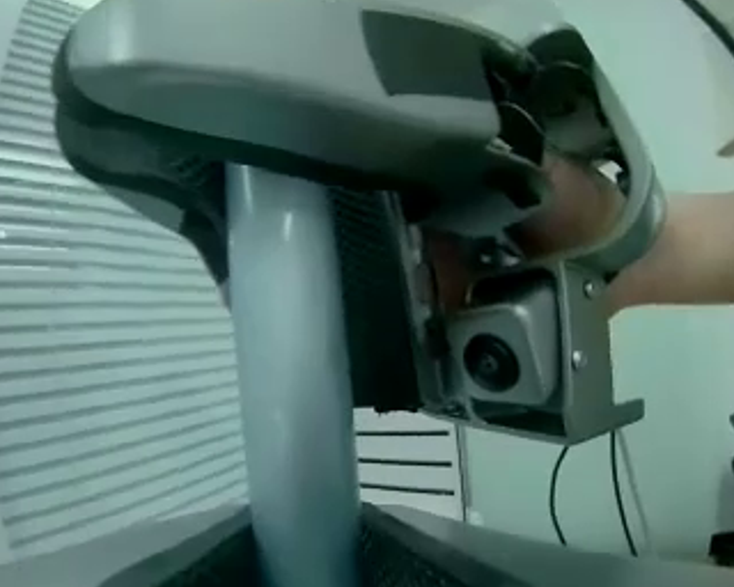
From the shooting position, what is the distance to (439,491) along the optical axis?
1477 millimetres

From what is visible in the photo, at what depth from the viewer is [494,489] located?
1.244m

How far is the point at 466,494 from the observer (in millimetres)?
1286

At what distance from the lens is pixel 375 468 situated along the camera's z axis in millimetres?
2104

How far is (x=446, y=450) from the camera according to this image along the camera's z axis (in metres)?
1.405

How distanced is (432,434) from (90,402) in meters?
1.479

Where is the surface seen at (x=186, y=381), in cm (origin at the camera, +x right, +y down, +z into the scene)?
(-23.1, 11.3, 39.6)

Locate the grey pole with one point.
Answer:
[294, 436]

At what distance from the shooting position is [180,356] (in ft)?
1.302

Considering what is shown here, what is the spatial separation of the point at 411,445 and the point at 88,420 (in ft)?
5.708

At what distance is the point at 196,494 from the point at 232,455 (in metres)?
0.076

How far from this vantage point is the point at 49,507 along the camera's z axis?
0.214m

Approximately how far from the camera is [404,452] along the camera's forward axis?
1876 millimetres

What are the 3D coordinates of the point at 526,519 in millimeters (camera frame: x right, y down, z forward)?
(658, 856, 1170)

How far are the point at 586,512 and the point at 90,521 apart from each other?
1534 millimetres
